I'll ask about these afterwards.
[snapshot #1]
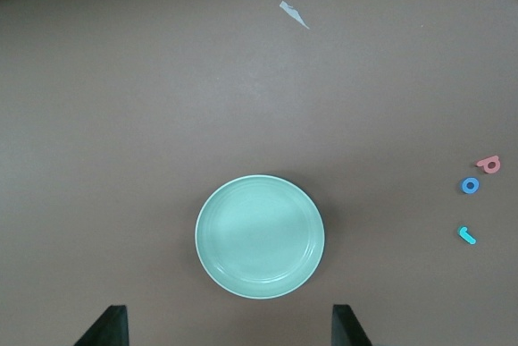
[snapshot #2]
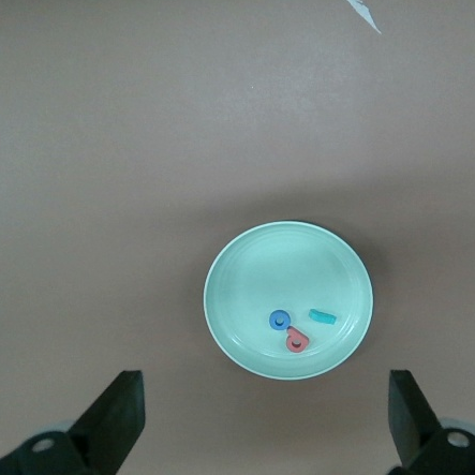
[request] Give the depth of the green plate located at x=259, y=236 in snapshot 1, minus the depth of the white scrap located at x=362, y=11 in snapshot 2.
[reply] 10.5 cm
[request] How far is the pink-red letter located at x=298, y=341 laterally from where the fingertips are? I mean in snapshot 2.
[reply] 1.6 cm right
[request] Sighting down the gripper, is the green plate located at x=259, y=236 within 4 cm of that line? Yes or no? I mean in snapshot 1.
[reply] No
